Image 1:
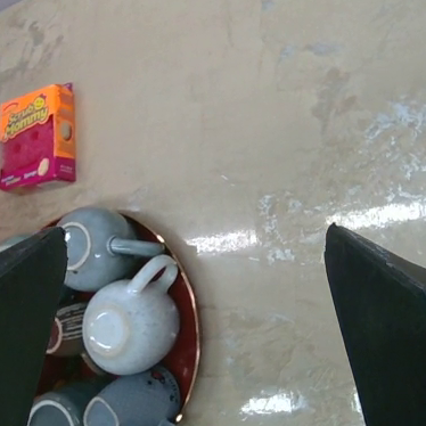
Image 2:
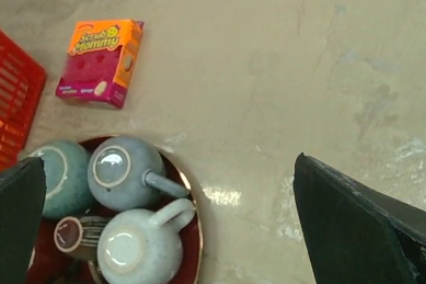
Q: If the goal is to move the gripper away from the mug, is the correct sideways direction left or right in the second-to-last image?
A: right
